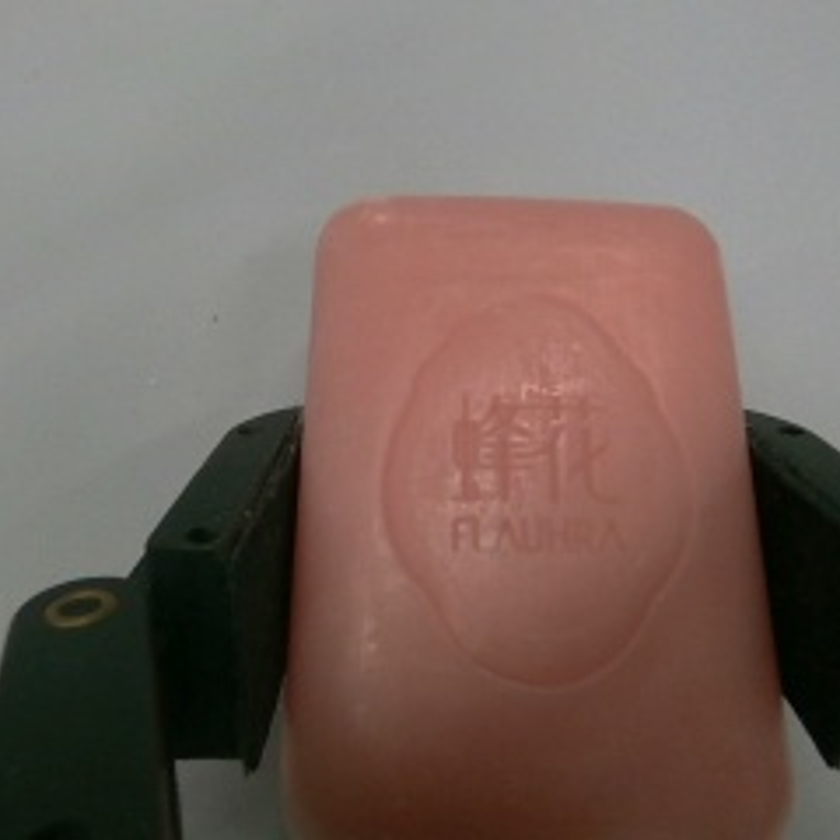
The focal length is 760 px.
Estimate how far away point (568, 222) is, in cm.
8.5
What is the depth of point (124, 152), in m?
0.13
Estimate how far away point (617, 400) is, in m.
0.08
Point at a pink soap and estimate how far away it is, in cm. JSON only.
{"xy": [537, 698], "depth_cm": 6.9}
